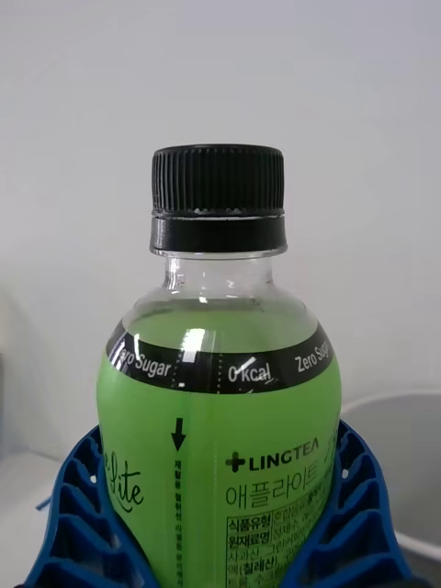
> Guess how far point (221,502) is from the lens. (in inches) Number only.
4.4
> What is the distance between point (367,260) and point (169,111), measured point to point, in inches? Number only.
11.1
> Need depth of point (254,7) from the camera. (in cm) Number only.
34.5
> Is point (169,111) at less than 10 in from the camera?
no
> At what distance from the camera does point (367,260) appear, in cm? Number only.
35.2
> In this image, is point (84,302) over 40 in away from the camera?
no
